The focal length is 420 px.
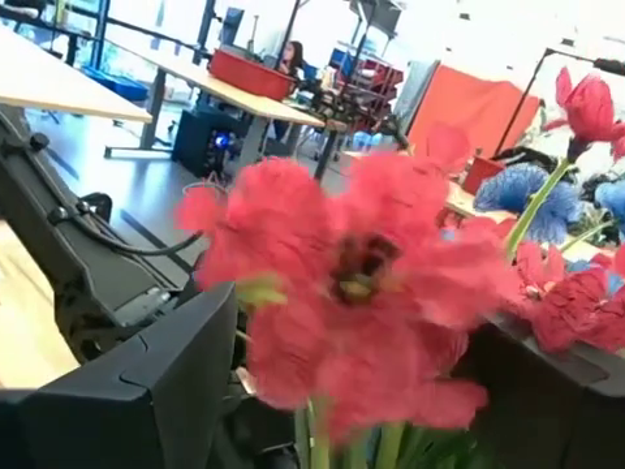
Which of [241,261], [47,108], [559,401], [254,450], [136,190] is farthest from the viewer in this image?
[136,190]

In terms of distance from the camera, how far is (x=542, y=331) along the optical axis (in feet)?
0.245

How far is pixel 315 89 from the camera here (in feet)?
11.483

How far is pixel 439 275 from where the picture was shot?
78mm

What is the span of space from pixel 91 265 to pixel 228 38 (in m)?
4.292

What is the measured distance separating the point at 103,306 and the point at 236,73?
3072mm

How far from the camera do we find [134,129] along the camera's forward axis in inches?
158.17

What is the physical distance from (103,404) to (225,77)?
335.2cm

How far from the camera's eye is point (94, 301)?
29.3 cm

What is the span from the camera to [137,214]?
8.664 feet

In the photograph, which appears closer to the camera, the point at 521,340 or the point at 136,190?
the point at 521,340

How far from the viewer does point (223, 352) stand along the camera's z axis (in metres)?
0.091

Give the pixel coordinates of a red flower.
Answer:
[347,280]

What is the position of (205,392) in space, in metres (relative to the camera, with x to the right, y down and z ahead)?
(-0.020, 0.030, 0.080)

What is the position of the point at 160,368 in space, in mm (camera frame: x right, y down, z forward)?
(-23, 20, 63)

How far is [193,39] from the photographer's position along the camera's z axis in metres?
4.546

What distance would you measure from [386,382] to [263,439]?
211mm

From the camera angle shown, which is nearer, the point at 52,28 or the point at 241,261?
the point at 241,261
